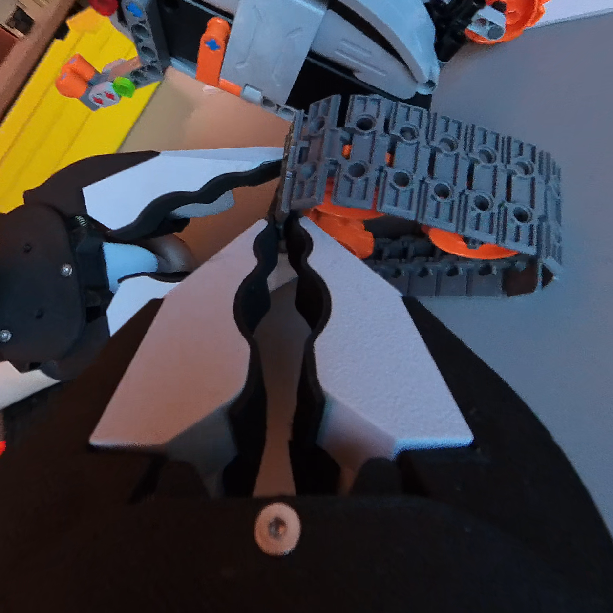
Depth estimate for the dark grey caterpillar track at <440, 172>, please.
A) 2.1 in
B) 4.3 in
B
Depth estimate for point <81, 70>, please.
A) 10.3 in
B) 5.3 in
B
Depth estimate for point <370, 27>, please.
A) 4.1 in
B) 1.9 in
A
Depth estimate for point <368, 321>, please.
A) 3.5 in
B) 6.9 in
A
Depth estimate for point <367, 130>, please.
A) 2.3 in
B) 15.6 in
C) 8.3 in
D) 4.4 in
D
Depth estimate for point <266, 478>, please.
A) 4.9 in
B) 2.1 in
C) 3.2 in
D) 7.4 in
D
